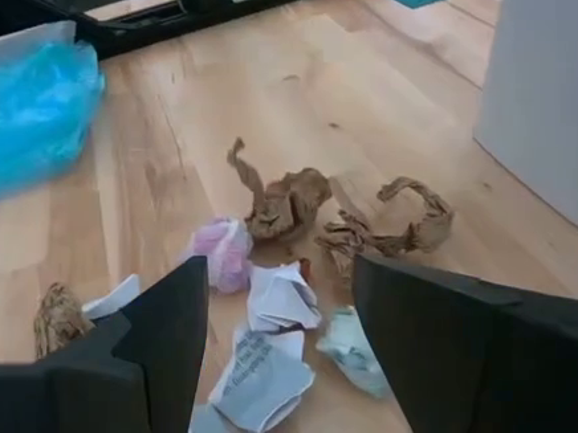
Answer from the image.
> I need the distance from the fingertips to the pink wrapper at <220, 250>. Use a full sentence.
The distance from the fingertips to the pink wrapper at <220, 250> is 6.7 inches.
